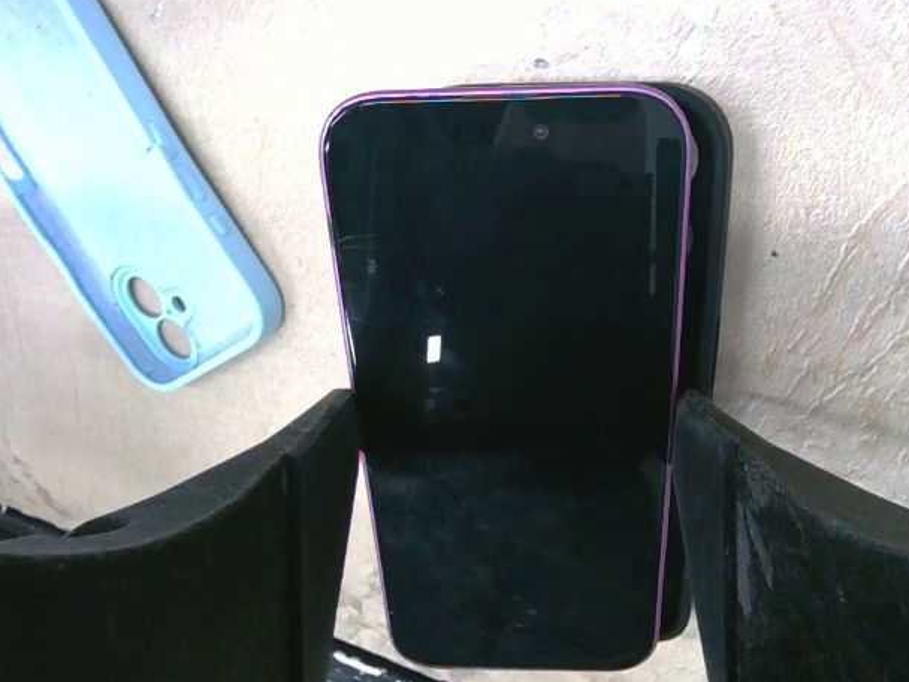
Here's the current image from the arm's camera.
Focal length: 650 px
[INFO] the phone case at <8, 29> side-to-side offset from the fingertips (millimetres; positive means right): -160
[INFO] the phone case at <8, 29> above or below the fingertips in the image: above
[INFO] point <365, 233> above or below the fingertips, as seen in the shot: above
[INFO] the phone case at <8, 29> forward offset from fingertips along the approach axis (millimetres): 120
